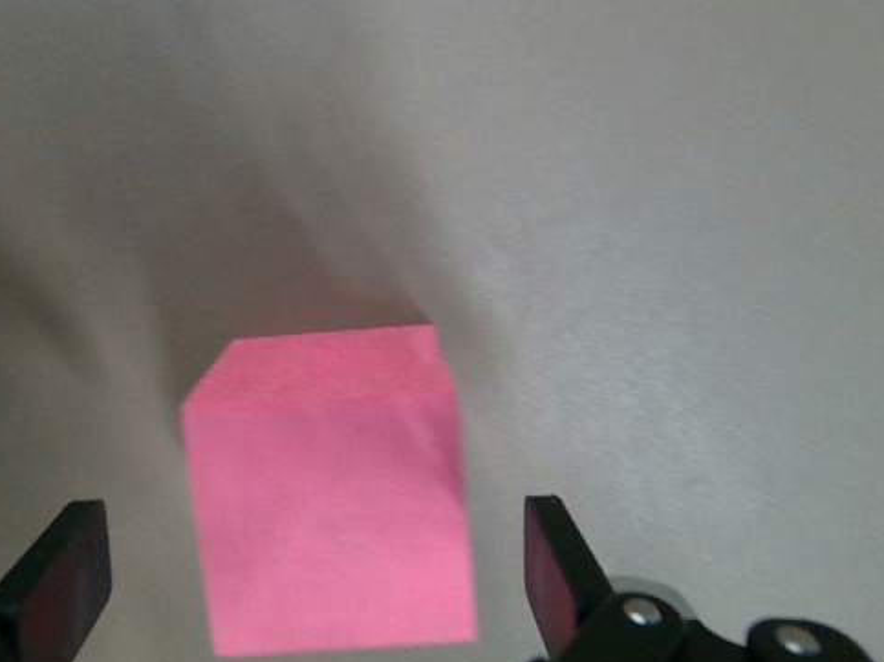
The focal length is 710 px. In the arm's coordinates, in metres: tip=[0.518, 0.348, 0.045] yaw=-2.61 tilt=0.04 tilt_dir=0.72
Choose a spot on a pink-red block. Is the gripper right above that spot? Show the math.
Pink-red block: at (334, 511)
Spot straight below the gripper: (317, 507)
Error right in the picture ≈ 0.005 m
Error up in the picture ≈ 0.004 m
Picture right, in the arm's axes = (cos(yaw), sin(yaw)) = (cos(-2.61), sin(-2.61)) = (-0.862, -0.507)
Picture up, in the arm's axes = (-sin(yaw), cos(yaw)) = (0.507, -0.862)
Move = error right * picture right + error up * picture up = 0.005 * (-0.862, -0.507) + 0.004 * (0.507, -0.862) = (-0.002, -0.006) m
Goal = tip + move = (0.518, 0.348) + (-0.002, -0.006) = (0.516, 0.342) m
Distance to move = sqrt((-0.002)^2 + (-0.006)^2) = 0.006 m
Lined up (within 0.02 m)? 0.006 < 0.02, so yes
